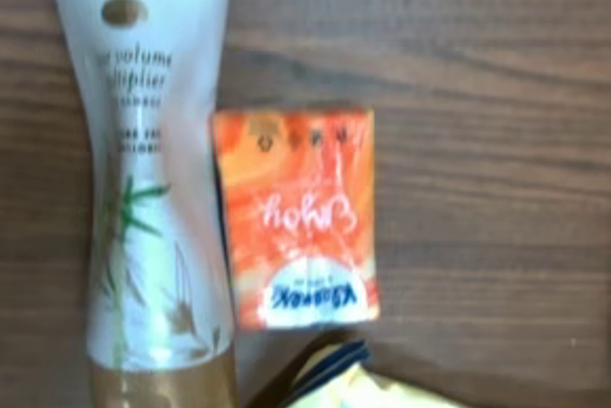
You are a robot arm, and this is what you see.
If the robot visits the orange sachet at (301,216) first and then the Pantene bottle at (146,193), which way does it travel between them, right or left? -> Left.
Suppose the orange sachet at (301,216) and the Pantene bottle at (146,193) switched positions. On which side of the orange sachet at (301,216) would the Pantene bottle at (146,193) then be, left or right? -> Right.
